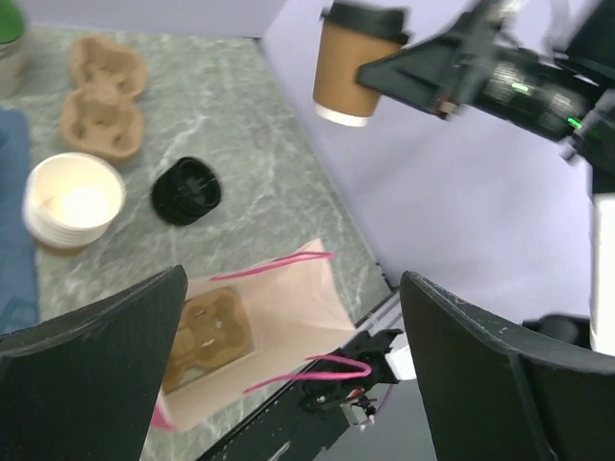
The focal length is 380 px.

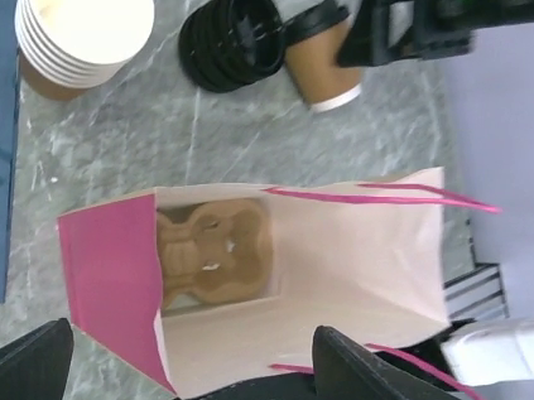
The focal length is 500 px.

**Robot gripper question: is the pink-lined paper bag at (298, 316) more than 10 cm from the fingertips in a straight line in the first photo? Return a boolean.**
True

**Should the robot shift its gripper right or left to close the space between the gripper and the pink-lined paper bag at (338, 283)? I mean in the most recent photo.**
Right.

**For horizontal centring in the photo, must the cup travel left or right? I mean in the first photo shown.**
Right.

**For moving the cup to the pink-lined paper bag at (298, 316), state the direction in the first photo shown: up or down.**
Down.

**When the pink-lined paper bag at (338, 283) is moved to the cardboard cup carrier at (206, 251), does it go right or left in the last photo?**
Left.

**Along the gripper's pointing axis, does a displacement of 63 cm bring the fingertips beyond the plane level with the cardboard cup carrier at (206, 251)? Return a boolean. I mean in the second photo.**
True

